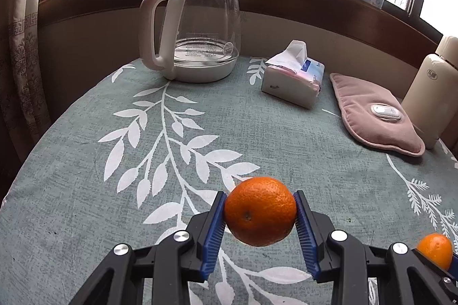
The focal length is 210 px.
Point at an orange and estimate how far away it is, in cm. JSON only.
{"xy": [261, 206], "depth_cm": 9.7}
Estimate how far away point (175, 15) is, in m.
0.253
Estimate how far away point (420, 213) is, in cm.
20.4
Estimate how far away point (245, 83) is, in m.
0.359
